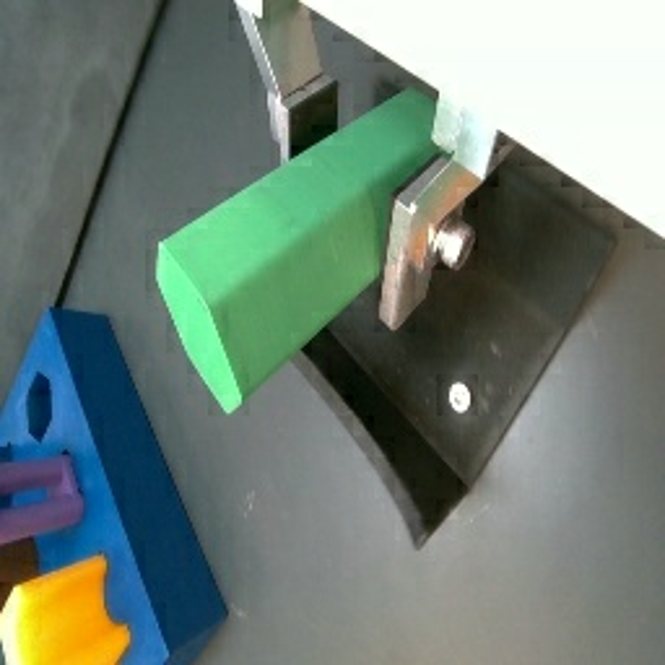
Point (526,102) is at a depth of 67 mm.
In this photo, of point (242,354) and point (546,227), the one closer to the camera is point (242,354).
From the viewpoint of this photo, point (564,71) is 60 mm away.
